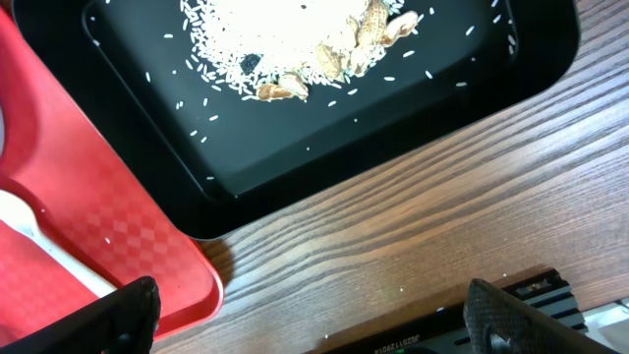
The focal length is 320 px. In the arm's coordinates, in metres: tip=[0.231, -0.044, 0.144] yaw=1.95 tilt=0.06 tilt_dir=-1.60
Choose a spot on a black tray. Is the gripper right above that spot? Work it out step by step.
Black tray: at (287, 147)
Spot straight below the gripper: (323, 142)
Offset right in the image ≈ -0.027 m
Offset up in the image ≈ -0.004 m
Image right, in the arm's axes = (cos(yaw), sin(yaw)) = (cos(1.95), sin(1.95)) = (-0.370, 0.929)
Image up, in the arm's axes = (-sin(yaw), cos(yaw)) = (-0.929, -0.370)
Move = offset right × image right + offset up × image up = -0.027 × (-0.370, 0.929) + (-0.004) × (-0.929, -0.370) = (0.014, -0.024) m
Target = tip + move = (0.231, -0.044) + (0.014, -0.024) = (0.245, -0.068) m
Length of the move = √(0.014² + (-0.024)²) = 0.028 m
Lined up (within 0.02 m)? 0.028 ≥ 0.02, so no
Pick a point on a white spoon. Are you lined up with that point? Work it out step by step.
White spoon: at (16, 211)
Spot straight below the gripper: (323, 142)
Offset right in the image ≈ -0.263 m
Offset up in the image ≈ -0.065 m
Image right, in the arm's axes = (cos(yaw), sin(yaw)) = (cos(1.95), sin(1.95)) = (-0.370, 0.929)
Image up, in the arm's axes = (-sin(yaw), cos(yaw)) = (-0.929, -0.370)
Move = offset right × image right + offset up × image up = -0.263 × (-0.370, 0.929) + (-0.065) × (-0.929, -0.370) = (0.158, -0.220) m
Target = tip + move = (0.231, -0.044) + (0.158, -0.220) = (0.389, -0.264) m
Length of the move = √(0.158² + (-0.220)²) = 0.271 m
Lined up (within 0.02 m)? 0.271 ≥ 0.02, so no
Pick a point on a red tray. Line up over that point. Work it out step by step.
Red tray: at (64, 171)
Spot straight below the gripper: (323, 142)
Offset right in the image ≈ -0.214 m
Offset up in the image ≈ -0.030 m
Image right, in the arm's axes = (cos(yaw), sin(yaw)) = (cos(1.95), sin(1.95)) = (-0.370, 0.929)
Image up, in the arm's axes = (-sin(yaw), cos(yaw)) = (-0.929, -0.370)
Move = offset right × image right + offset up × image up = -0.214 × (-0.370, 0.929) + (-0.030) × (-0.929, -0.370) = (0.107, -0.188) m
Target = tip + move = (0.231, -0.044) + (0.107, -0.188) = (0.338, -0.232) m
Length of the move = √(0.107² + (-0.188)²) = 0.216 m
Lined up before the move (within 0.02 m)? 0.216 ≥ 0.02, so no
